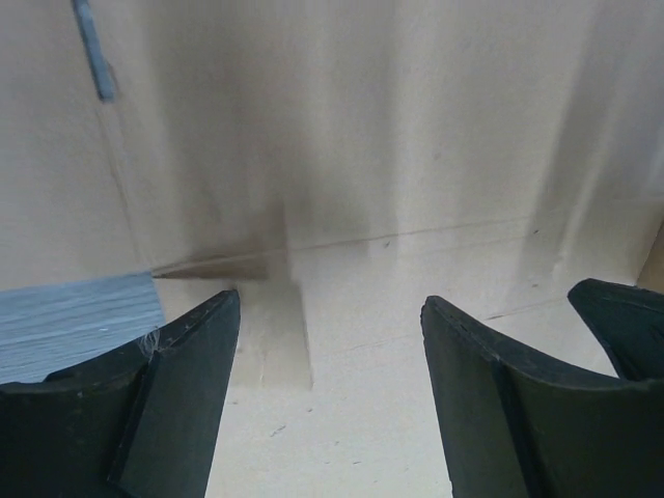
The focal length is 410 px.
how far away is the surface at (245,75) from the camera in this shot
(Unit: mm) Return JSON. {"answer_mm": 127}
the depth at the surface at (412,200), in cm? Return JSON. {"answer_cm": 16.7}
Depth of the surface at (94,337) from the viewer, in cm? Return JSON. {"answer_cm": 16.0}
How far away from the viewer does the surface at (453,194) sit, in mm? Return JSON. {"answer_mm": 171}
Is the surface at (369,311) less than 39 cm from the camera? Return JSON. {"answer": true}
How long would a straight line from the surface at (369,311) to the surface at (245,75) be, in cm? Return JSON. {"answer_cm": 11.6}
